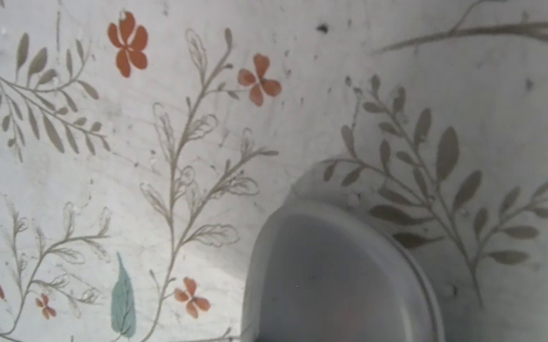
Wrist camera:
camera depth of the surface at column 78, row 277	16.1 centimetres.
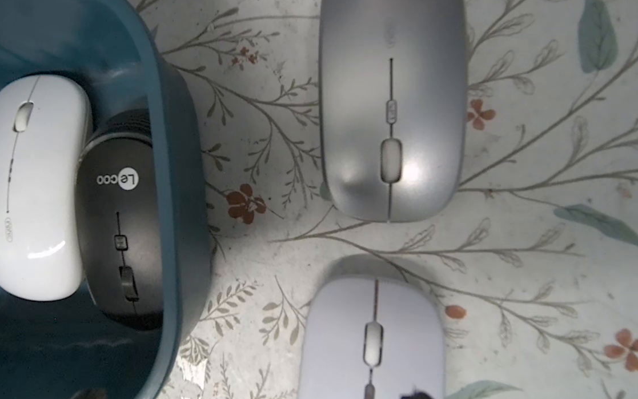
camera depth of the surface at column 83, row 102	17.9 centimetres.
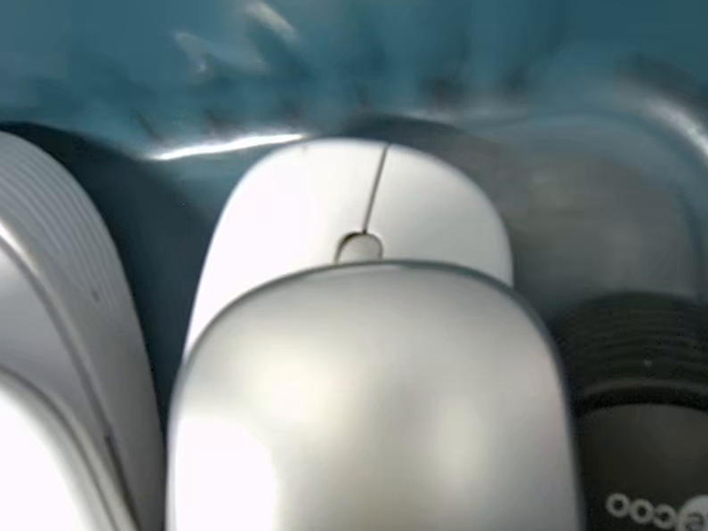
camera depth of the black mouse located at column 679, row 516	8.8 centimetres.
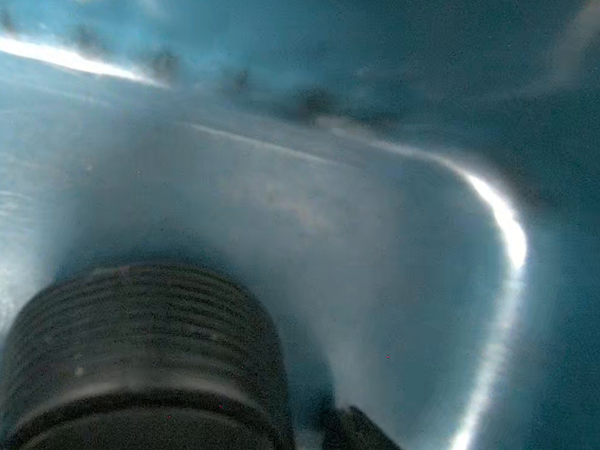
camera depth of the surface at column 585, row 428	10.6 centimetres.
